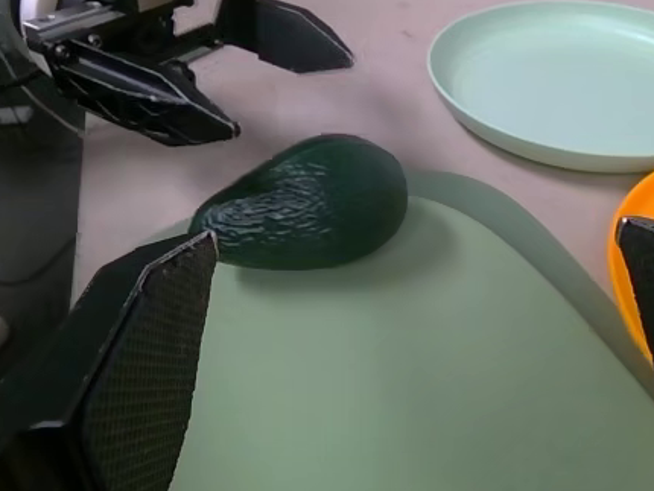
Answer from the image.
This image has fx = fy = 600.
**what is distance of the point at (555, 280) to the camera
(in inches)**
about 9.5 inches

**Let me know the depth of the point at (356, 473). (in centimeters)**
about 19.3 centimeters

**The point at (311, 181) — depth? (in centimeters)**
about 23.5 centimeters

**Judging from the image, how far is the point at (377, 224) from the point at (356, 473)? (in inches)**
about 3.8 inches

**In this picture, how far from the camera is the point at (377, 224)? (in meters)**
about 0.243 meters

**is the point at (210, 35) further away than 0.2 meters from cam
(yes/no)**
yes

